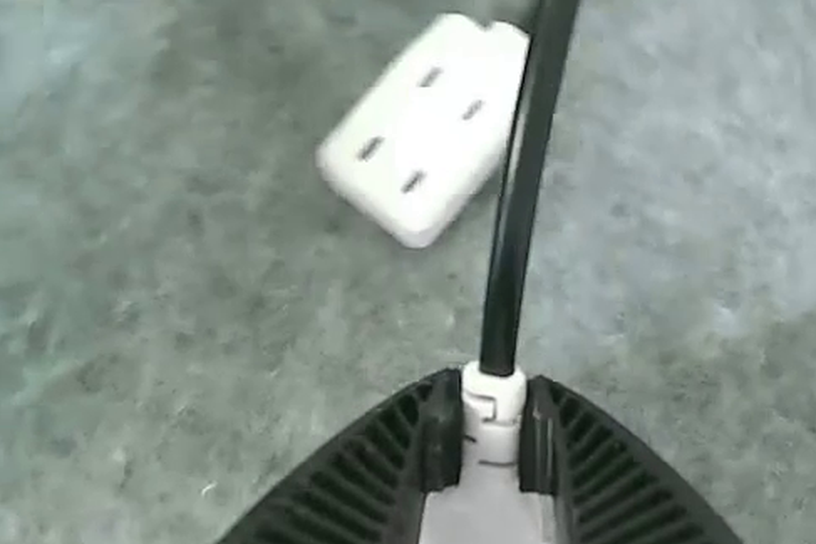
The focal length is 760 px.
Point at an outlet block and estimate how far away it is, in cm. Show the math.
Location: (424, 148)
Edge pixels: (362, 210), (518, 28)
Apparent span = sqrt((518 - 362)^2 + (210 - 28)^2) = 240 px
Actual span ≈ 5.9 cm
Depth = focal length * actual span / apparent span = 760 * 5.9 / 240 = 18.7 cm
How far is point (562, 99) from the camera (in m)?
0.20
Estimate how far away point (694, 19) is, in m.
0.20
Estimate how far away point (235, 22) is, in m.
0.19
